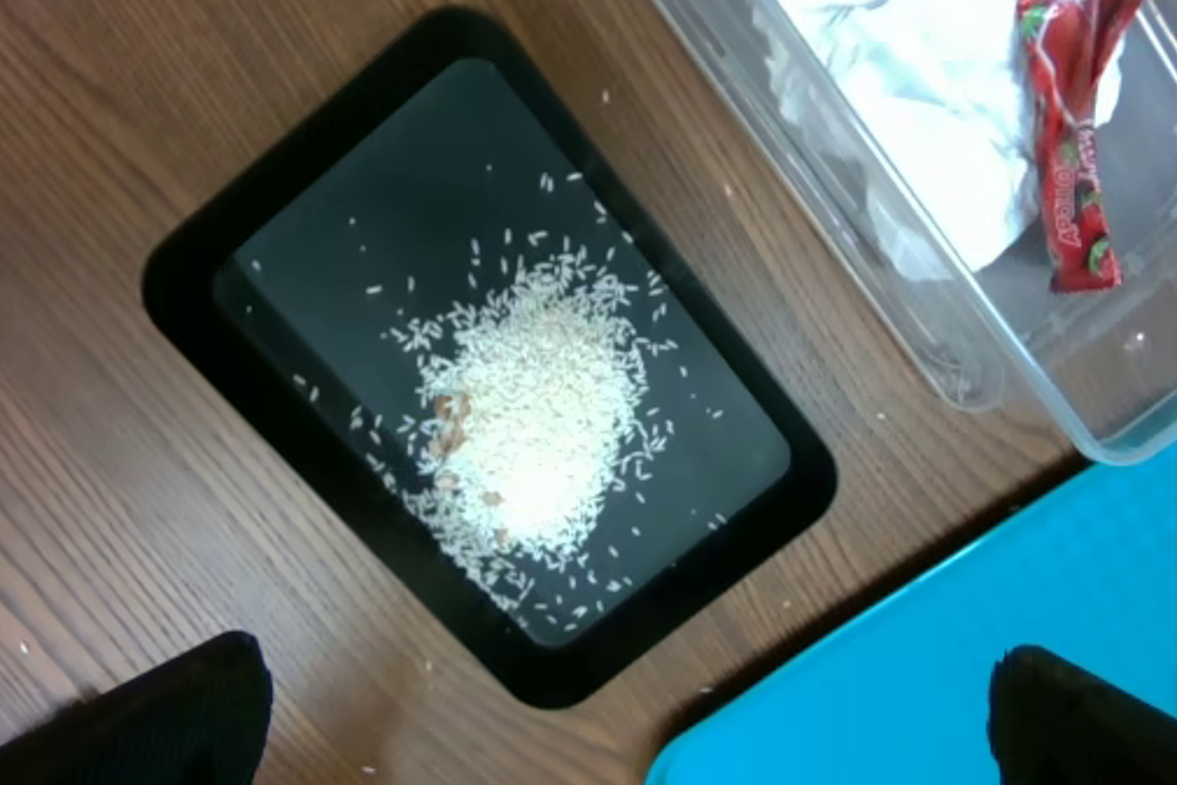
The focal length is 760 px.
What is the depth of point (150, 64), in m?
0.324
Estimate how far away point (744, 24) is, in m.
0.331
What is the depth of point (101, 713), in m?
0.069
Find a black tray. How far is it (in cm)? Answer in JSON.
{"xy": [360, 210], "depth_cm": 34.3}
